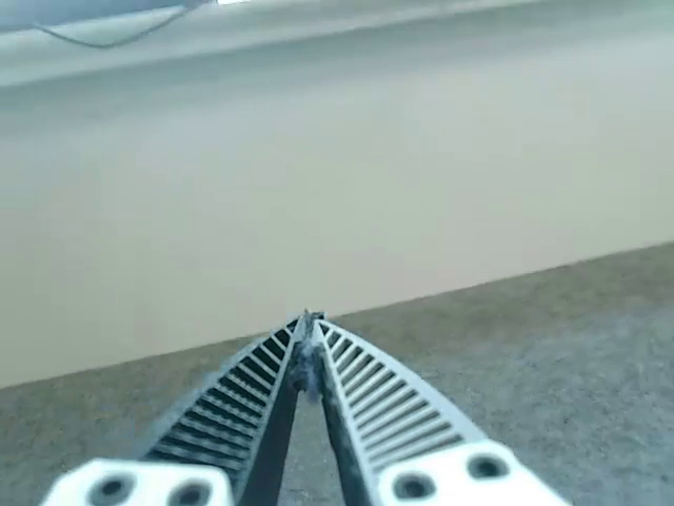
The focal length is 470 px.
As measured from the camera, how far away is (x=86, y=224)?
405 millimetres

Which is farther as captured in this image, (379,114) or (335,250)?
(335,250)

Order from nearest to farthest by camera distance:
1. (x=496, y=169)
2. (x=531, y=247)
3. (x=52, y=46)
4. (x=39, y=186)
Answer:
(x=52, y=46)
(x=39, y=186)
(x=496, y=169)
(x=531, y=247)

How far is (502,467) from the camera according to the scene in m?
0.074

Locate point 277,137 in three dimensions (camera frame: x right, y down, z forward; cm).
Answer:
(-4.9, -9.8, 40.2)

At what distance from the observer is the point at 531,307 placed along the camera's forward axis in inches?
18.08

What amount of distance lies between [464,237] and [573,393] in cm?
17.9

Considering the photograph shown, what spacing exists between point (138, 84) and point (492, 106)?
29.1 cm

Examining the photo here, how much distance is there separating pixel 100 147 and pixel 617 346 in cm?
43.7

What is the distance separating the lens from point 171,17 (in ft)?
1.050

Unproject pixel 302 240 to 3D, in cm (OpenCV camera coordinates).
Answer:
(-3.1, -1.2, 44.0)

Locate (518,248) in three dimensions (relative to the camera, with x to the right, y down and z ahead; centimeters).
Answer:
(18.0, -0.5, 47.1)

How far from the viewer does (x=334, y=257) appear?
0.449 meters

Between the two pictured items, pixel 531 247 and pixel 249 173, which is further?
pixel 531 247

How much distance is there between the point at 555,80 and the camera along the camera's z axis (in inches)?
16.17

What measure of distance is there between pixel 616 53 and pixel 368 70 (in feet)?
0.704

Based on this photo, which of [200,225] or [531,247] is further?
[531,247]

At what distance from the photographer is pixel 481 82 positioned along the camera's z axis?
404 millimetres

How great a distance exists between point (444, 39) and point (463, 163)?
108 millimetres

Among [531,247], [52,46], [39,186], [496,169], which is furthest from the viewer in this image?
[531,247]

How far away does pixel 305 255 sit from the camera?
44.5 cm

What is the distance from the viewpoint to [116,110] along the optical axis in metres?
0.371

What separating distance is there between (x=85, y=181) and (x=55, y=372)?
0.610 ft
